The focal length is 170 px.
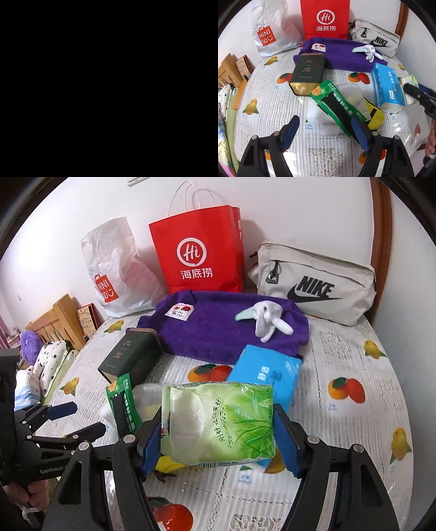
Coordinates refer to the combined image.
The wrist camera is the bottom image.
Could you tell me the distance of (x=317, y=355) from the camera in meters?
0.287

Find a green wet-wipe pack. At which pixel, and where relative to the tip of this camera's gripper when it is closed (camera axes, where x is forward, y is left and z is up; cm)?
(221, 422), offset (-3.3, 0.1, 0.0)

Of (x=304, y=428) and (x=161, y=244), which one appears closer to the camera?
(x=304, y=428)

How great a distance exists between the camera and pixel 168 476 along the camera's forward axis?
17.9 cm

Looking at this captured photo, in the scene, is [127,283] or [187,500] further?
[127,283]

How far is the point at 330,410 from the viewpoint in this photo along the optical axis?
0.698 ft

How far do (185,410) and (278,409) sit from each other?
5.8 centimetres

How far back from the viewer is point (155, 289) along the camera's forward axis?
458mm

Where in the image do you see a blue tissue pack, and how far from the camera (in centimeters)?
(268, 374), 20.3 centimeters

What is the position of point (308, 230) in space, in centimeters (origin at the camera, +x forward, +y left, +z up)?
(33.8, -26.6, 40.2)

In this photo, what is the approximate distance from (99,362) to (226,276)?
1.321 feet

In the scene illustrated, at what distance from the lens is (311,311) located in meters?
0.362

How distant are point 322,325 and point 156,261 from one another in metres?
0.568

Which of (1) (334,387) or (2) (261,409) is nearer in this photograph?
(2) (261,409)

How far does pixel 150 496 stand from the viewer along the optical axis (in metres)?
0.158

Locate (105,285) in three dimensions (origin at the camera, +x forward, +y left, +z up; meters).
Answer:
(0.370, 0.344, 0.226)

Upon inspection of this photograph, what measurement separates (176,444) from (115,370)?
0.708ft

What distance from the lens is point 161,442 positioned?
8.8 cm

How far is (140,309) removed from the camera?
46.2 cm
